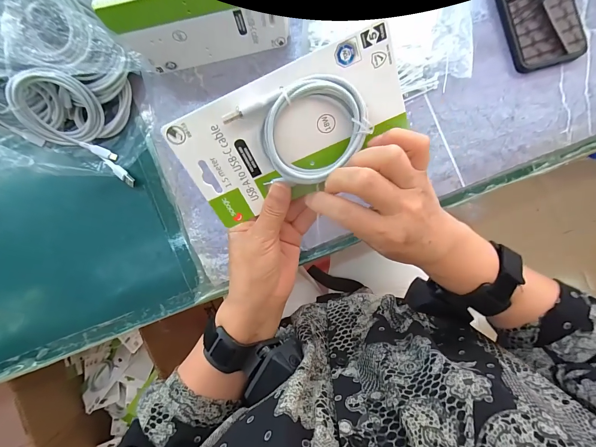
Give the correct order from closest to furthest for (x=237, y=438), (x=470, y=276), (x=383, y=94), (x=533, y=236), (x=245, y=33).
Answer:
1. (x=237, y=438)
2. (x=383, y=94)
3. (x=470, y=276)
4. (x=245, y=33)
5. (x=533, y=236)

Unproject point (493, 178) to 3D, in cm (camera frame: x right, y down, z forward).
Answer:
(23.9, -5.5, 35.9)

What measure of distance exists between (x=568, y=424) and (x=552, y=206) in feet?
4.330

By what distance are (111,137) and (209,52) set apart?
0.540ft

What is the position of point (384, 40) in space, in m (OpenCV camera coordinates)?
(0.061, -0.129, 0.208)

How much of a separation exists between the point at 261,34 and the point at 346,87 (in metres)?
0.199

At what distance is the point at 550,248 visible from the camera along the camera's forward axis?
1.136m

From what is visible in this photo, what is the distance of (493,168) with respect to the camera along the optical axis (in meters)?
0.359

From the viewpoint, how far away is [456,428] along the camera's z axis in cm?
17.5

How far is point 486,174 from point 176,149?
1.147 ft

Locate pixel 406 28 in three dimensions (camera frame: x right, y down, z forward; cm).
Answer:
(13.0, -23.4, 35.3)

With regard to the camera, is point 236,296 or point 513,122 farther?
point 513,122

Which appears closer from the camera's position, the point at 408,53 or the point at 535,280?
the point at 535,280

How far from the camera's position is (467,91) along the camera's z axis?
1.180ft

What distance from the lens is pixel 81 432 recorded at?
2.471 ft

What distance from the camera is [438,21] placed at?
1.158ft

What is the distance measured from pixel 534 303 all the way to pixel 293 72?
287mm

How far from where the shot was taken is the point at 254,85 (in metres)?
0.213

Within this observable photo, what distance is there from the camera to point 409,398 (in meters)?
0.199

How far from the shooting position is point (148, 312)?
14.60 inches

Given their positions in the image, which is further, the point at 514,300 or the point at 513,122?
the point at 513,122

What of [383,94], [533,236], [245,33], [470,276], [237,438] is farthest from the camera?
[533,236]

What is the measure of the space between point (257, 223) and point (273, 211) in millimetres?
20
